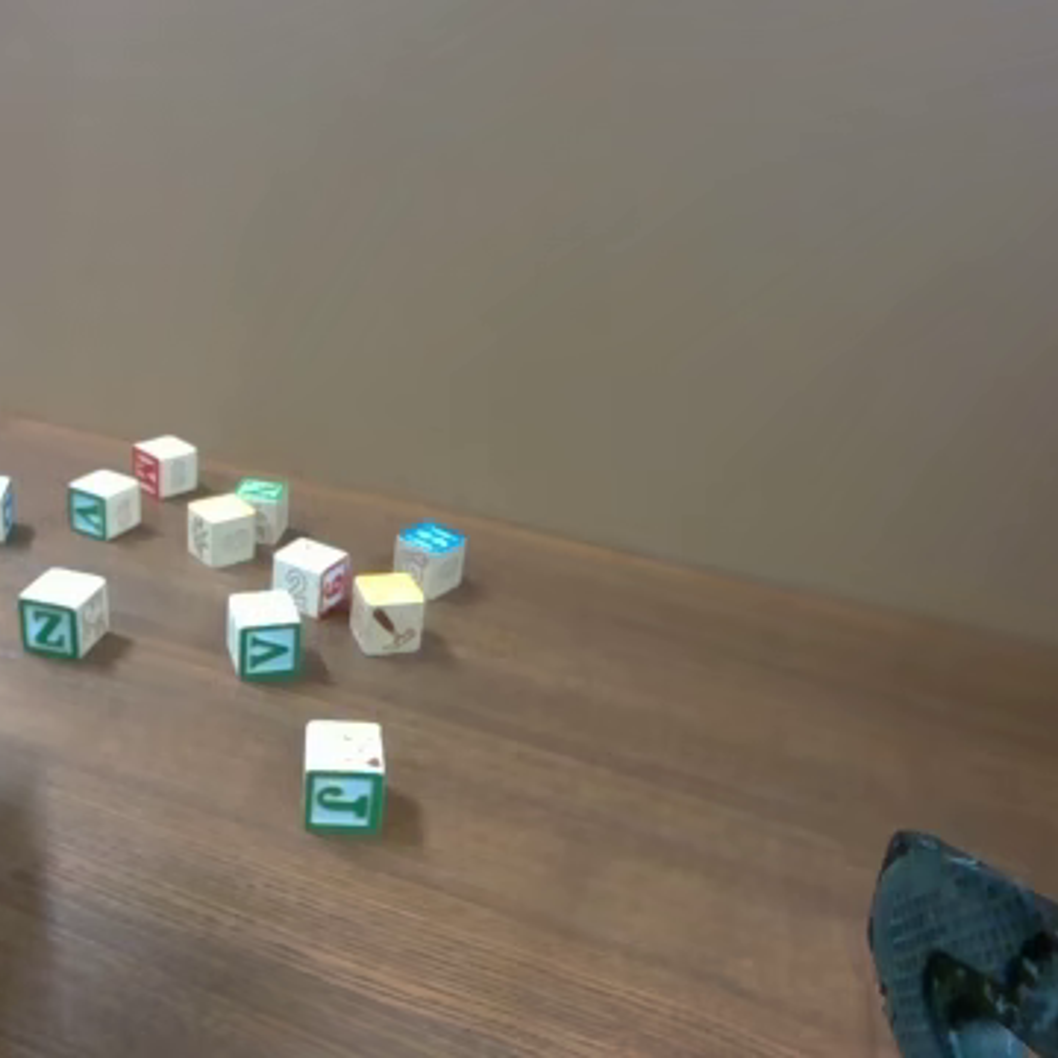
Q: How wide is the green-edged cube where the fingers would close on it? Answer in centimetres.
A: 2.9 centimeters.
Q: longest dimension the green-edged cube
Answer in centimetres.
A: 4.2 centimeters.
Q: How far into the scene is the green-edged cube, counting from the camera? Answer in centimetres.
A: 35.1 centimeters.
